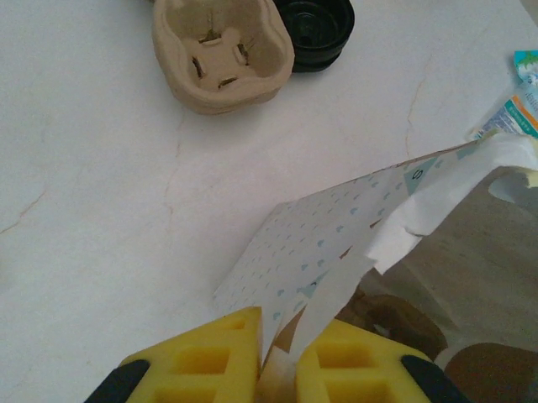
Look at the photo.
Where does the carrier sit relative to the end effector, in its frame, along all three axes?
A: right: 4.7 cm, down: 6.5 cm, forward: 26.8 cm
B: left: 4.7 cm, up: 6.5 cm, forward: 26.8 cm
C: left: 4.7 cm, down: 6.5 cm, forward: 26.8 cm
D: right: 4.7 cm, up: 6.5 cm, forward: 26.8 cm
B

